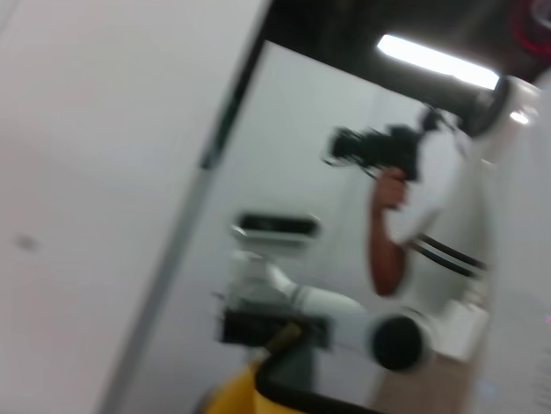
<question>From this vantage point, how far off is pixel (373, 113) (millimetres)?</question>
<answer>About 1583 millimetres.</answer>
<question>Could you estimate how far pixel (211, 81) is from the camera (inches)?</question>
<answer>About 36.1 inches.</answer>
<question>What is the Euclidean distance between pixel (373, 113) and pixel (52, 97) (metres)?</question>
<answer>About 0.971 metres.</answer>
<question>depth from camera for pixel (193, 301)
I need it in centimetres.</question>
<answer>About 139.3 centimetres.</answer>
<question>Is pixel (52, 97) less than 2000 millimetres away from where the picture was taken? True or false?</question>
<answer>True.</answer>
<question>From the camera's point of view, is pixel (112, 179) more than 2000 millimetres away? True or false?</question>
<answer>False.</answer>
